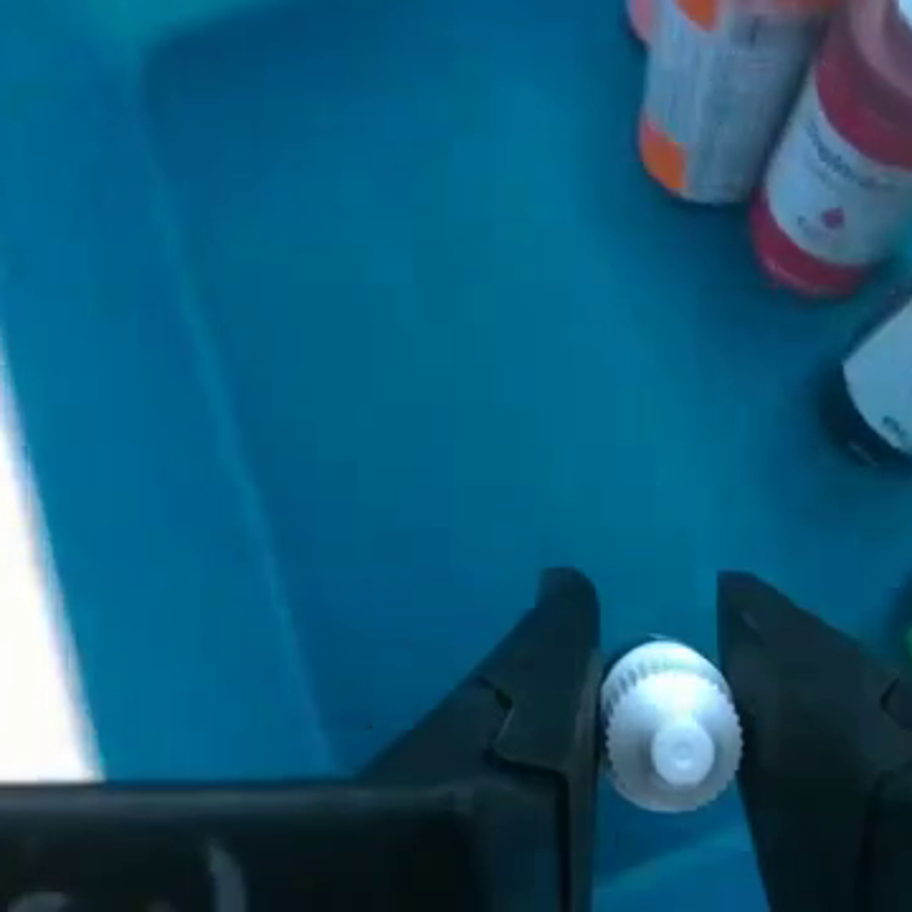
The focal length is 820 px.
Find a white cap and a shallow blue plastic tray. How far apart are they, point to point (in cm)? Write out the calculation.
White cap: at (672, 743), depth ~ 8.6 cm
Shallow blue plastic tray: at (414, 368), depth ~ 19.9 cm
Difference across the image ~ 7.2 cm
Depth difference = 19.9 - 8.6 = 11.3 cm
Straight-line distance = sqrt(difference across the image**2 + depth difference**2) = sqrt(7.2**2 + 11.3**2) = 13.4 cm
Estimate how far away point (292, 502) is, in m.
0.194
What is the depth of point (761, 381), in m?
0.197
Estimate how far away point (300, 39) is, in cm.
21.5
